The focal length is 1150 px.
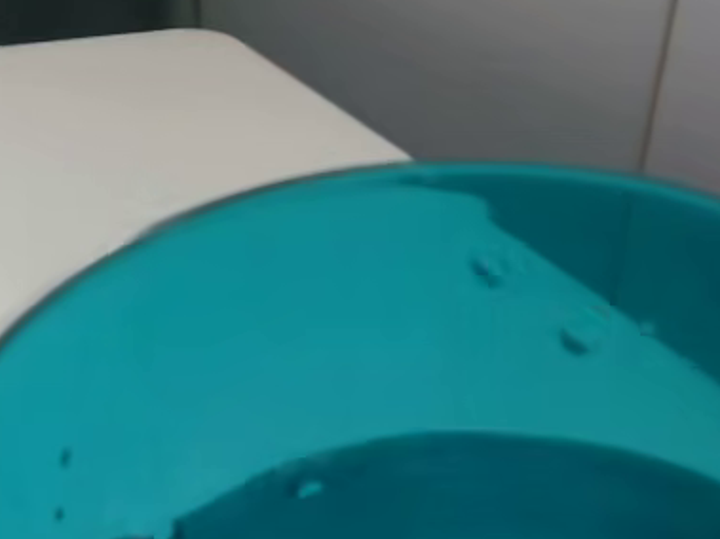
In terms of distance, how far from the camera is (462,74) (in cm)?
60.7

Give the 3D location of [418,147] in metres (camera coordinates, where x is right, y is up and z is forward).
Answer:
(0.033, 0.069, 0.654)

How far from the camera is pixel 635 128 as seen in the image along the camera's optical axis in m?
0.539

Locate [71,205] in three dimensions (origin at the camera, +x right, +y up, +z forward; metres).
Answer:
(-0.112, 0.025, 0.462)

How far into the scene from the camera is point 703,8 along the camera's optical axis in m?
0.487

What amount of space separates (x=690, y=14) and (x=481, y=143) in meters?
0.153

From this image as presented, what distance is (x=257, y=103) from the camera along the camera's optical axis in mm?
548

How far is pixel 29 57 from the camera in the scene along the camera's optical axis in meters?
0.573

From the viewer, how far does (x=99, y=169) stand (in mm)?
486

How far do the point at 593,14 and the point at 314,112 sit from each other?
0.450 feet

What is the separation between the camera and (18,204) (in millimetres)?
461

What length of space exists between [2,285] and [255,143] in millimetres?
141

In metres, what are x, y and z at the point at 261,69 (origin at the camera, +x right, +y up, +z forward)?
(-0.049, 0.100, 0.580)

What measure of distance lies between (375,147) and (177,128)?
8.8 centimetres

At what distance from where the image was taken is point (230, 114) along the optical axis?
0.537 metres

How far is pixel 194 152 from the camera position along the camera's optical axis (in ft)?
1.658

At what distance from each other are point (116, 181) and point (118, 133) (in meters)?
0.042
